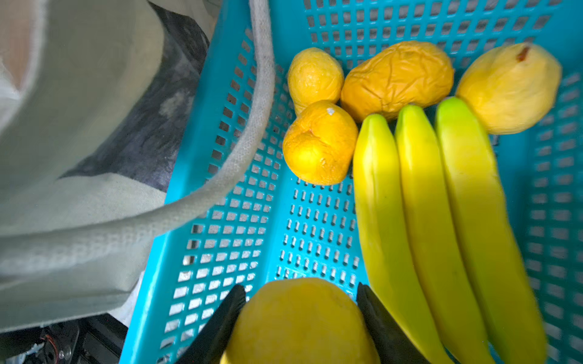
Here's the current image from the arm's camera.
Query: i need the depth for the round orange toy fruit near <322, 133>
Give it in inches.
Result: 6.1 inches
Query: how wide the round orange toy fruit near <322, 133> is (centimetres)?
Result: 5.8 centimetres
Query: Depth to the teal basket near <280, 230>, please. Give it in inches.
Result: 8.5 inches
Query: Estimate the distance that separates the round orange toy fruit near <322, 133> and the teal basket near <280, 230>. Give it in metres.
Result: 0.110 metres
